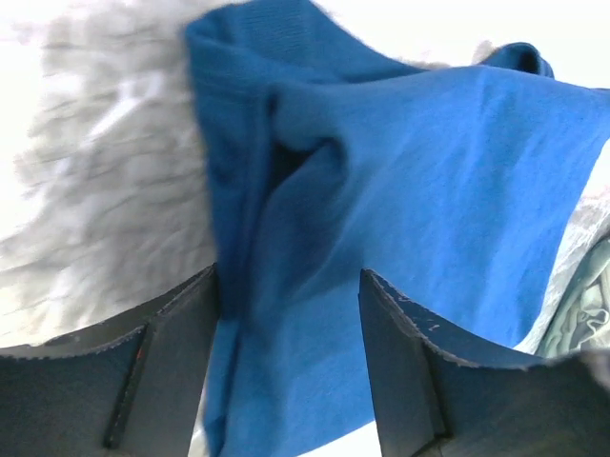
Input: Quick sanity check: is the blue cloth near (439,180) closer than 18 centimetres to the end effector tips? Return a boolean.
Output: true
